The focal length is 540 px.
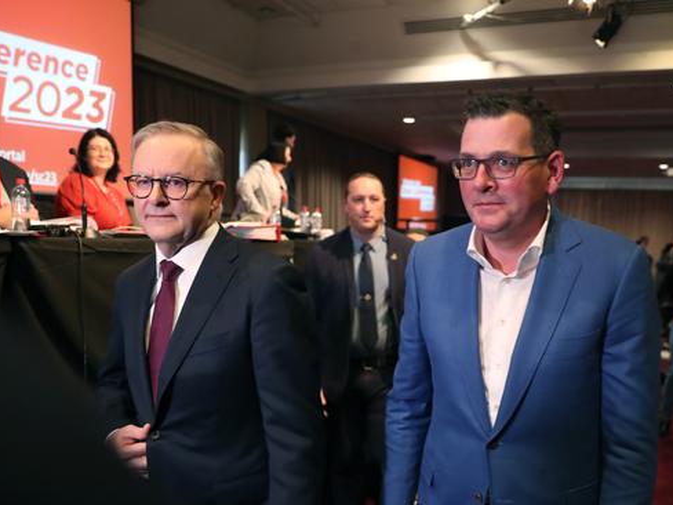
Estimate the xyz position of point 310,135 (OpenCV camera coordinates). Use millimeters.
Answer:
(-458, -2098, 9787)

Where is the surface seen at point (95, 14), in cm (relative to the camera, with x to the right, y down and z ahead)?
(-227, -224, 511)

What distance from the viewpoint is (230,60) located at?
7.34 metres

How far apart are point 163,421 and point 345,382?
1.53 meters

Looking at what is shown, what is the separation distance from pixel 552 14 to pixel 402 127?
15.1 ft

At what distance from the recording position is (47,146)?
469 cm

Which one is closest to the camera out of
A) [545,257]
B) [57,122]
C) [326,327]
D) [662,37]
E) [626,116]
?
[545,257]

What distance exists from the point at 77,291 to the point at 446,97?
7.11m

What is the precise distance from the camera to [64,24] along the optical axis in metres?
4.84

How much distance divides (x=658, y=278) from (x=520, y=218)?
7704 millimetres

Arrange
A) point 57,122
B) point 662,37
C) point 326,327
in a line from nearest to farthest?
point 326,327, point 57,122, point 662,37

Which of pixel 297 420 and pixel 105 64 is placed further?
pixel 105 64

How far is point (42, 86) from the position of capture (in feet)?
15.1

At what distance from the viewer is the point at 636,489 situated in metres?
1.23

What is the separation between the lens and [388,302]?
2878mm

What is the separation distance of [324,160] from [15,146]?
6341 mm

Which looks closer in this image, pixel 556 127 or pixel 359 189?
pixel 556 127

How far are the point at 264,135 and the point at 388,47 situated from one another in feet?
7.53

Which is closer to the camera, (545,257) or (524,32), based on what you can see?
(545,257)

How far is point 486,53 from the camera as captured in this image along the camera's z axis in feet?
22.0

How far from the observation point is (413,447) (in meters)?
1.48

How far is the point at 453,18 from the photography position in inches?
261

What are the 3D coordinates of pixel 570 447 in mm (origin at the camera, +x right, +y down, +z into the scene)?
(539, 450, 1256)
